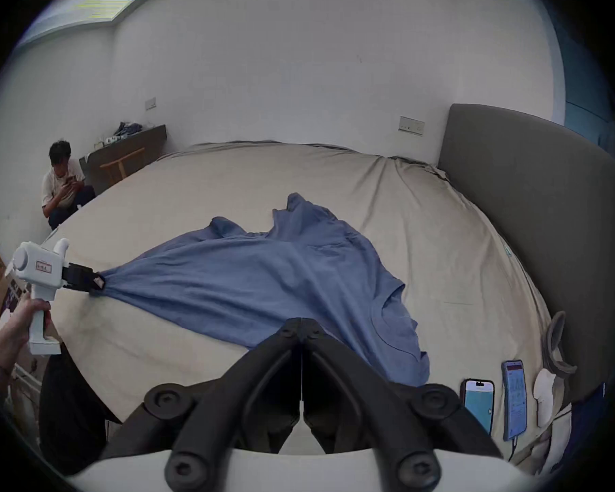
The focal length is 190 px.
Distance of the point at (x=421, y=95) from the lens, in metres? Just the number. 0.856
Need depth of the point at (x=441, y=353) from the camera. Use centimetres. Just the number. 23.3
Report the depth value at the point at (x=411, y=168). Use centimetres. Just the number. 100.6
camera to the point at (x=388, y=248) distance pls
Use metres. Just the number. 0.423
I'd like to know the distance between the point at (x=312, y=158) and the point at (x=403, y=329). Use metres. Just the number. 0.919
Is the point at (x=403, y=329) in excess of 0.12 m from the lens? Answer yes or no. Yes
